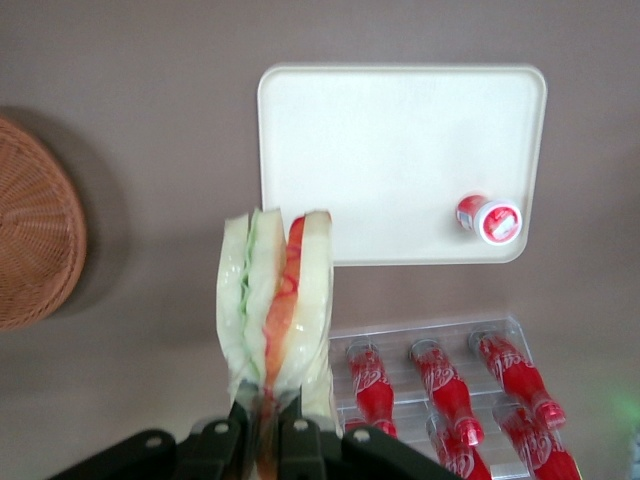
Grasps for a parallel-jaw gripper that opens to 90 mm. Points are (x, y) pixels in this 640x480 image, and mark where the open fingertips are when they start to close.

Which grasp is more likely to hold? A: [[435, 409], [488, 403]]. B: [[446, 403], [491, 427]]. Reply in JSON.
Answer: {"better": "B", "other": "slips"}

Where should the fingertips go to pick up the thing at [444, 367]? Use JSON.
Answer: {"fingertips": [[436, 426], [489, 419]]}

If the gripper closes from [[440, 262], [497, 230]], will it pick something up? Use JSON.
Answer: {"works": false, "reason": "finger_hits_object"}

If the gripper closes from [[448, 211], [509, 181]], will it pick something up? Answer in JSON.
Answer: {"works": false, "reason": "slips"}

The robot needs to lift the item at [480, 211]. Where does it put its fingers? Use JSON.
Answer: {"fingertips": [[474, 244], [504, 191]]}

